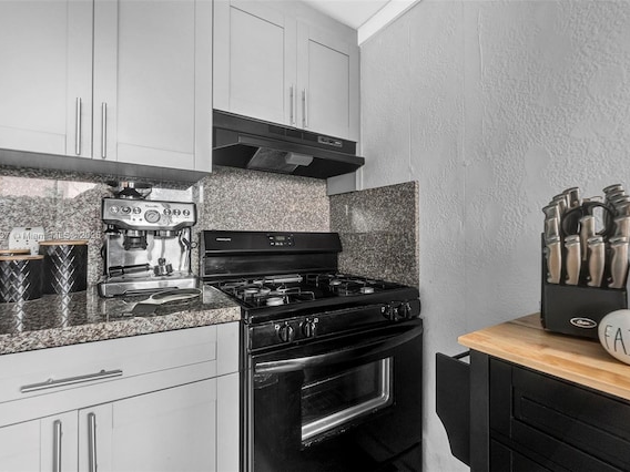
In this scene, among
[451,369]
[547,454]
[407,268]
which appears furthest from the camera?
[407,268]

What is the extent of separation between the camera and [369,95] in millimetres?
1838

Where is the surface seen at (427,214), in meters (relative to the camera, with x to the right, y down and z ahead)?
(0.56, -0.11, 1.52)

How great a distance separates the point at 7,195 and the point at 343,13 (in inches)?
73.1

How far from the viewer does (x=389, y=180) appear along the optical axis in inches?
67.4

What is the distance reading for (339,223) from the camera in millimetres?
2046

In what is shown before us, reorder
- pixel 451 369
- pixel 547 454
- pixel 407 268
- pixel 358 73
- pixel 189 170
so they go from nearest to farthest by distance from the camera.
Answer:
pixel 547 454 < pixel 451 369 < pixel 189 170 < pixel 407 268 < pixel 358 73

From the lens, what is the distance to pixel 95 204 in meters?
1.43

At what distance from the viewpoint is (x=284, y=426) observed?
1.09m

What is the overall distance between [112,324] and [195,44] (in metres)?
1.18

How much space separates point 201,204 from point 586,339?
5.36 feet

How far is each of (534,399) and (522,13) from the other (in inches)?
51.9

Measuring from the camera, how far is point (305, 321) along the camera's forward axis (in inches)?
46.0

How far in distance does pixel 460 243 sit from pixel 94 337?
4.53ft

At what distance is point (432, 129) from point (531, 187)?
546 millimetres

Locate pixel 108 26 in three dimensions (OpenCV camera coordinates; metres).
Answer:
(-0.78, -0.79, 1.15)

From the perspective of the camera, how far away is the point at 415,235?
1.57 m

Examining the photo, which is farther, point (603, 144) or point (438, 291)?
point (438, 291)

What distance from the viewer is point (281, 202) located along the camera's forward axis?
1942 millimetres

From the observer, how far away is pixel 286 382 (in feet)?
3.61

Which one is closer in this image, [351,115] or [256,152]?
[256,152]

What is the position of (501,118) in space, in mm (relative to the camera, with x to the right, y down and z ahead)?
(736, -465, 1220)

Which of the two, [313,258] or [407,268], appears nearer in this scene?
[407,268]
